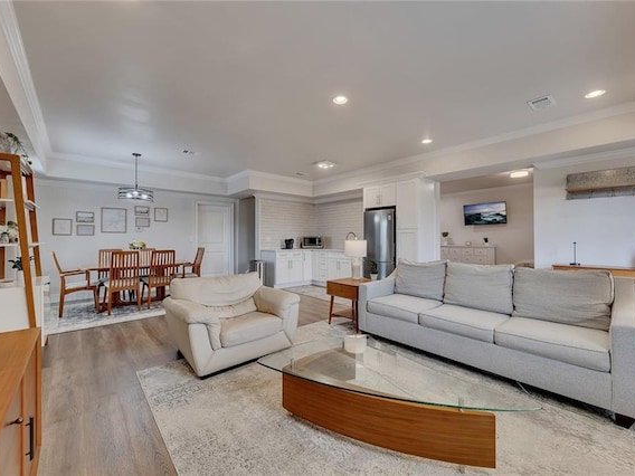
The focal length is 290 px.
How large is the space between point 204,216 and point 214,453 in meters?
6.52

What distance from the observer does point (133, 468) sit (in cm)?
161

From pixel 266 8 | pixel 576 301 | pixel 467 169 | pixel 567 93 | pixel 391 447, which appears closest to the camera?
pixel 391 447

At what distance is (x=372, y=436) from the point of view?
1.66 m

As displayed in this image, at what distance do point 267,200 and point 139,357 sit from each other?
476 centimetres

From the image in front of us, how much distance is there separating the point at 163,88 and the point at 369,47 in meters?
2.03

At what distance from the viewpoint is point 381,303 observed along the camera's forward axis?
10.8ft

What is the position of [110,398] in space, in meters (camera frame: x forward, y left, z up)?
(2.31, 1.59, -1.24)

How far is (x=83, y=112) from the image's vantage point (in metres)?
3.50

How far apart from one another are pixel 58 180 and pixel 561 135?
26.6ft

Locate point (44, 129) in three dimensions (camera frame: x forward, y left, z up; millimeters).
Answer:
(4046, 3659, 1463)

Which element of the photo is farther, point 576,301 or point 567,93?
point 567,93

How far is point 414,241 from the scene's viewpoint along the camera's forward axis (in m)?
5.09

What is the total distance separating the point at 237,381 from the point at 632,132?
15.9 feet

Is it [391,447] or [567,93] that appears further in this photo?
[567,93]

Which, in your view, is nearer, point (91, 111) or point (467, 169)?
point (91, 111)

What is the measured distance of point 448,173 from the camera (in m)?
4.78

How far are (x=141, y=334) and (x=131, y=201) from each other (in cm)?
383

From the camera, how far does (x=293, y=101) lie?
3.16 metres

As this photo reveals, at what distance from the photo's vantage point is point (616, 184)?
11.5 ft

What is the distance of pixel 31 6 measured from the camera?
6.37ft

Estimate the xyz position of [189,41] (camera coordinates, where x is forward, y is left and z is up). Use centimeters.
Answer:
(225, 97, 149)

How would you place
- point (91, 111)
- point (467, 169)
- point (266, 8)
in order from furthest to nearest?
1. point (467, 169)
2. point (91, 111)
3. point (266, 8)
